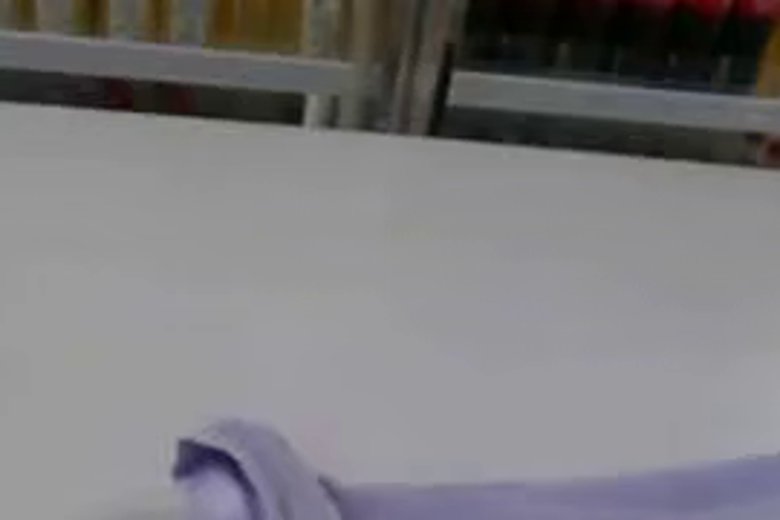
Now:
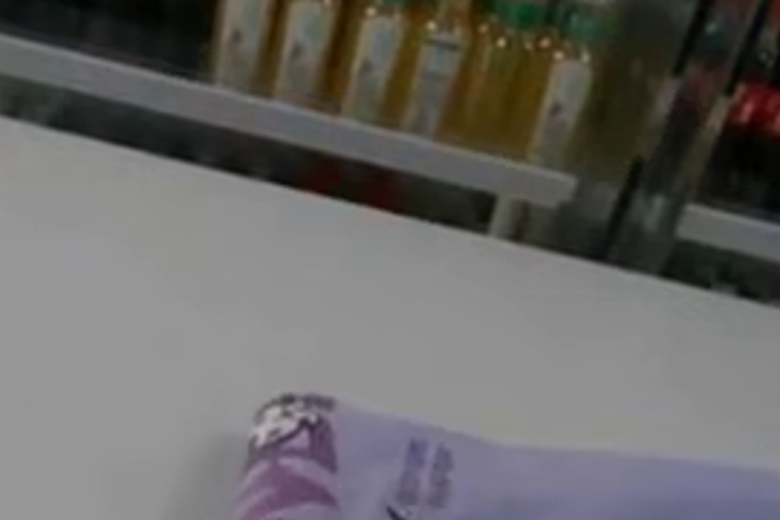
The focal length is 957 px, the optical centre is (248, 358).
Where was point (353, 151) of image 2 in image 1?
[135, 72]
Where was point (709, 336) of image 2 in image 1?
[391, 177]
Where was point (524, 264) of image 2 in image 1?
[214, 138]
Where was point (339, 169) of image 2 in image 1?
[132, 92]
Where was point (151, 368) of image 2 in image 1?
out of view
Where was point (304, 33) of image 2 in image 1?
out of view
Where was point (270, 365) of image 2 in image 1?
out of view
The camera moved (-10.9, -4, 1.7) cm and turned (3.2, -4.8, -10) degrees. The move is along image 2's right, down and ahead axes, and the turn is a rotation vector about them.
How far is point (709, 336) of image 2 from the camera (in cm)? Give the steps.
Match in image 1: (391, 177)
Lens distortion: small
Corrected for the turn = (391, 177) rotated by (-3.2, 4.8, 10) degrees = (497, 264)
Disparity in x = 497 - 709 = -212 px
Pixels from centre = 497 - 248 = 249 px
Depth = (focal length × move right - pixels from centre × move ahead) / disparity = (957 × (-10.9) - 249 × 1.7) / (-212) = (-10431.3 - 423.3) / (-212) = -10854.6 / (-212) = 51.2 cm
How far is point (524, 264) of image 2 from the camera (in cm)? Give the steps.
Match in image 1: (214, 138)
Lens distortion: small
Corrected for the turn = (214, 138) rotated by (-3.2, 4.8, 10) degrees = (328, 197)
Disparity in x = 328 - 524 = -196 px
Pixels from centre = 328 - 248 = 80 px
Depth = (focal length × move right - pixels from centre × move ahead) / disparity = (957 × (-10.9) - 80 × 1.7) / (-196) = (-10431.3 - 136) / (-196) = -10567.3 / (-196) = 53.9 cm
